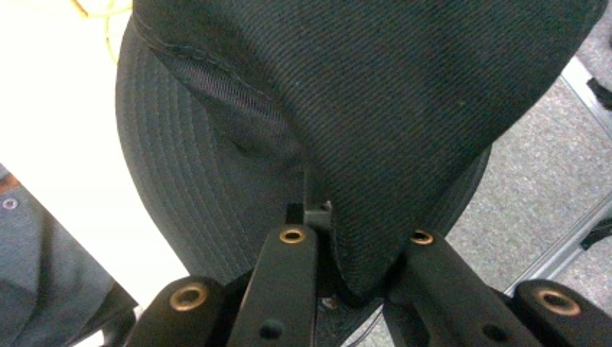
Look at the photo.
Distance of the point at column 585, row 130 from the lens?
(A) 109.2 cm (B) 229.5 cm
A

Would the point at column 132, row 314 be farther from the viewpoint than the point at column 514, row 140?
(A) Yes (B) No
B

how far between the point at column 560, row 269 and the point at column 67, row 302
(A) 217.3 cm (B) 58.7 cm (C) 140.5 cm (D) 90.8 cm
C

